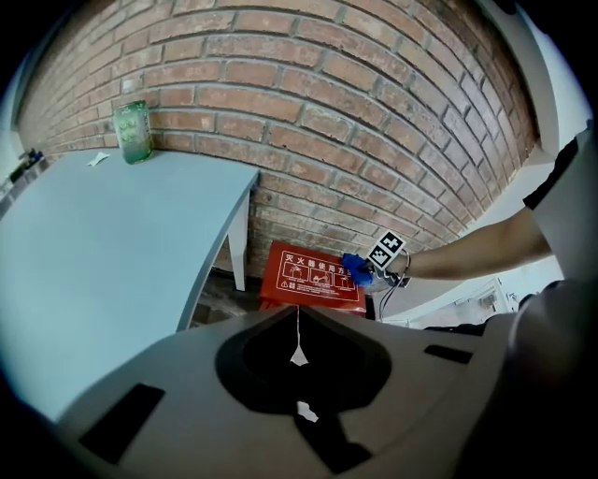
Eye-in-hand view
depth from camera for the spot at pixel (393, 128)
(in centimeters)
24.3 centimeters.

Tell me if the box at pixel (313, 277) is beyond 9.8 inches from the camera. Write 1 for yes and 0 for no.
1

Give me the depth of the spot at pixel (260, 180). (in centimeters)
36.5 centimeters.

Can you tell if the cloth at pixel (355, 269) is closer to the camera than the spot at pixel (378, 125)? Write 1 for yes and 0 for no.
0

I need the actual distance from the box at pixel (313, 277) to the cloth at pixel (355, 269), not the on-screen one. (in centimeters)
16.6 centimeters.

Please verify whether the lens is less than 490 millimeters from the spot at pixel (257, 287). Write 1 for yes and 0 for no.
0

